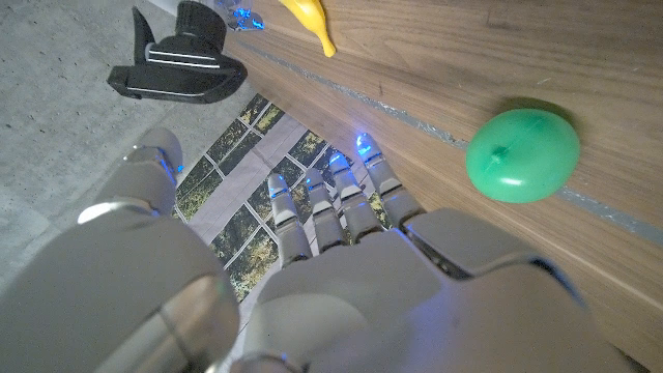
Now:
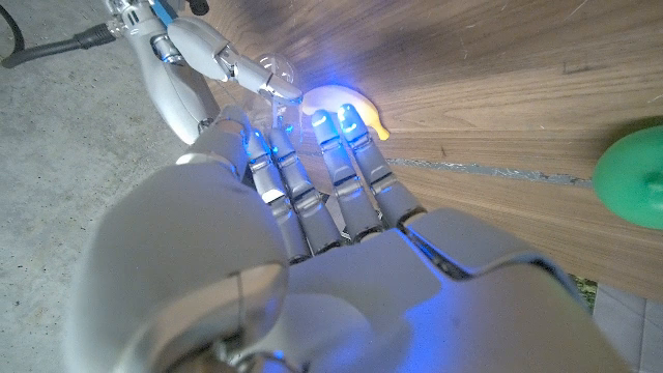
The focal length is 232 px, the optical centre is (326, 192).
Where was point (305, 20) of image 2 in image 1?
out of view
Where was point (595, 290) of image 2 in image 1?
hidden
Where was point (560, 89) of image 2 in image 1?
[480, 45]
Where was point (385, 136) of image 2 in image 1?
[330, 52]
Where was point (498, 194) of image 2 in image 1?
[418, 148]
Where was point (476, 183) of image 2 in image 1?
[403, 133]
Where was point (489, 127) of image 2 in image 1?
[419, 72]
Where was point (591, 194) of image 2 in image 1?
hidden
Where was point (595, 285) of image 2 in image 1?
hidden
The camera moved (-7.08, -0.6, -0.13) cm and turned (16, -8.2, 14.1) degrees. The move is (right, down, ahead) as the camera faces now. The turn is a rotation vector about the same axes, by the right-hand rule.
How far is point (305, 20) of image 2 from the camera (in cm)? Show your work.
Same point in image 1: out of view, so can't triangulate
Depth by eye ≈ 28.7 cm
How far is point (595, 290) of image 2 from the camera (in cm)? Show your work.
Same point in image 1: hidden, so can't triangulate
Depth by eye ≈ 38.1 cm
